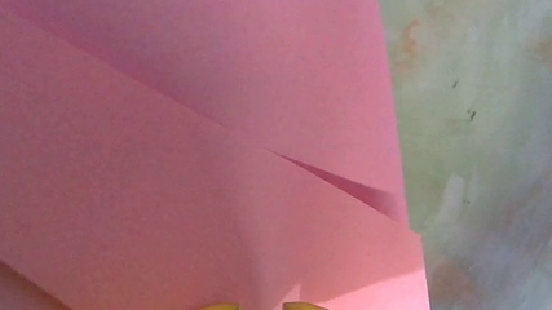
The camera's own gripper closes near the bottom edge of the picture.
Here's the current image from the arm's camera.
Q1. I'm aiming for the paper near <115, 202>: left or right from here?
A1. Left for the paper near <115, 202>.

